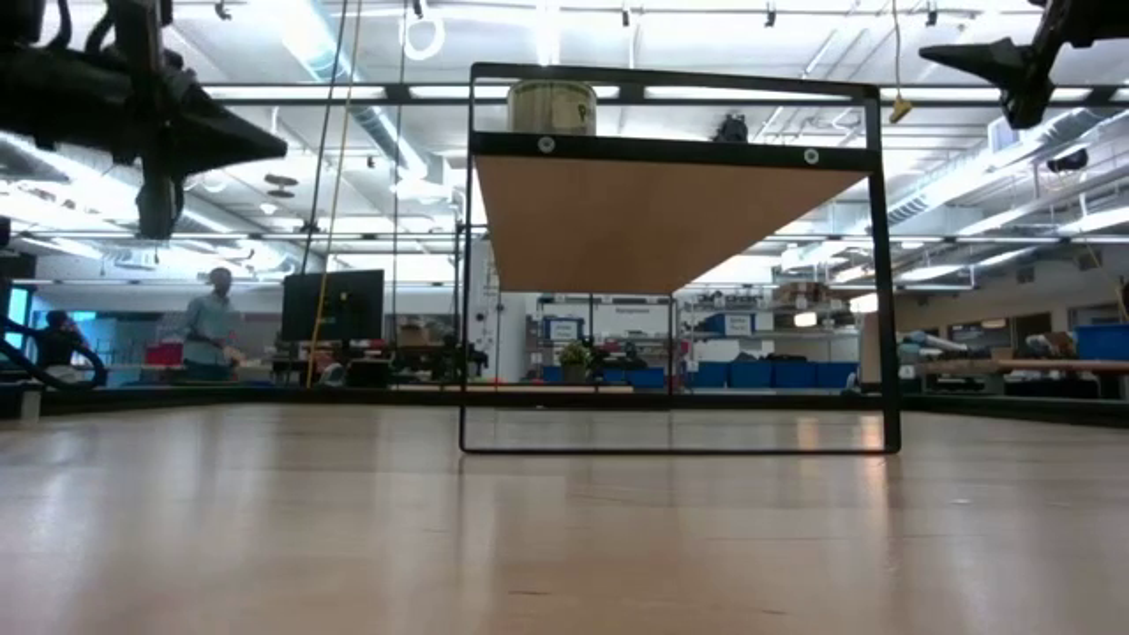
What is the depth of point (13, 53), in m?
0.366
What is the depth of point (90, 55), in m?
0.400
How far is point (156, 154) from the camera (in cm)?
41.4
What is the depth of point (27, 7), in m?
0.380
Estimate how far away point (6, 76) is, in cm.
36.2
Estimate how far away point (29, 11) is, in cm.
38.1
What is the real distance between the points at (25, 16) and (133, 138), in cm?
8.9
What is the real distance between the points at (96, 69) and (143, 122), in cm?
4.0
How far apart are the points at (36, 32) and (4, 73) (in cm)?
5.5
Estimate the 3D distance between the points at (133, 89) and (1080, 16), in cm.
67.9
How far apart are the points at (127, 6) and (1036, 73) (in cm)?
65.0
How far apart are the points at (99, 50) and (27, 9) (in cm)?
4.1
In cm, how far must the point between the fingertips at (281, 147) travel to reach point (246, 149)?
2.5
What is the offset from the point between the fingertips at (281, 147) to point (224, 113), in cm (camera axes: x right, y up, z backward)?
-3.2, 1.9, 2.2
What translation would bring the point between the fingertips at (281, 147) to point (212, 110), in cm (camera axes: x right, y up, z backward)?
-3.9, 2.0, 2.5
